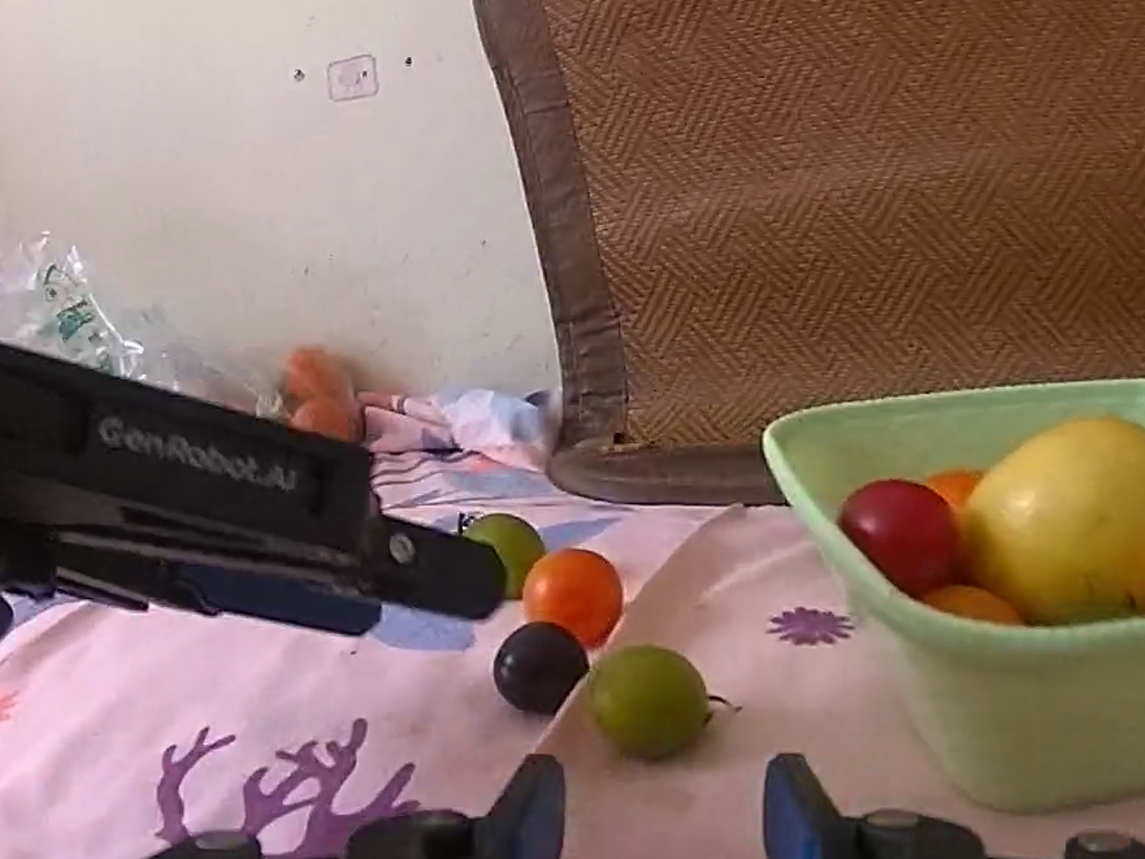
1. distance the big yellow fruit at pixel column 1081, row 526 and the light green basket at pixel column 1039, row 720
In m, please. Roughly is fine.
In the real scene, the big yellow fruit at pixel column 1081, row 526 and the light green basket at pixel column 1039, row 720 are separated by 0.06 metres, point to point.
2. How far should the jaws open to grab the green fruit at pixel column 649, row 697, in m? Roughly is fine.
The span of the green fruit at pixel column 649, row 697 from edge to edge is 0.03 metres.
